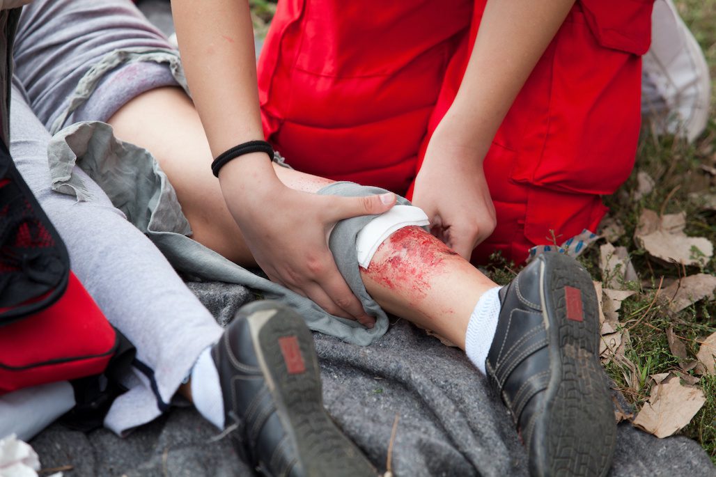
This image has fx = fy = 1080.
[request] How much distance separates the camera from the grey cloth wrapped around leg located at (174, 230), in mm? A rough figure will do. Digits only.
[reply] 1124
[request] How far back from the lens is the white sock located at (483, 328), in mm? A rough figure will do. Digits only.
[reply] 971
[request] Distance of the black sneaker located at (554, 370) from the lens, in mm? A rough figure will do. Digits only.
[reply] 891
